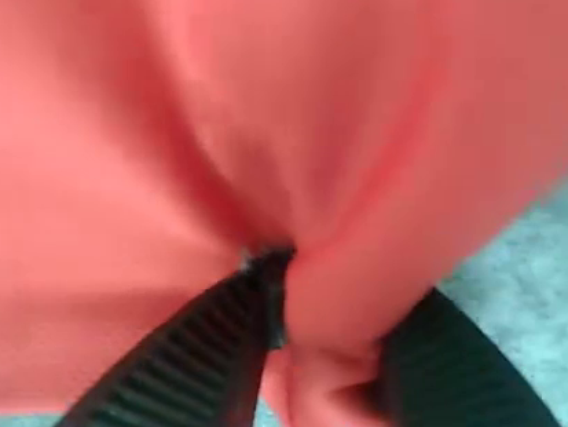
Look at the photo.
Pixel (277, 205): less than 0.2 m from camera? Yep
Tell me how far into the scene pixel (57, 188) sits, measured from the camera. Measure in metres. About 0.113 m
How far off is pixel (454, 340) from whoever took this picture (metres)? About 0.102 m
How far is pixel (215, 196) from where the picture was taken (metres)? About 0.113 m
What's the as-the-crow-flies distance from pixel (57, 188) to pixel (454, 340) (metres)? About 0.073 m
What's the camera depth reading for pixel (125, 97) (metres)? About 0.101 m
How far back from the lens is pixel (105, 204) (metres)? About 0.114 m
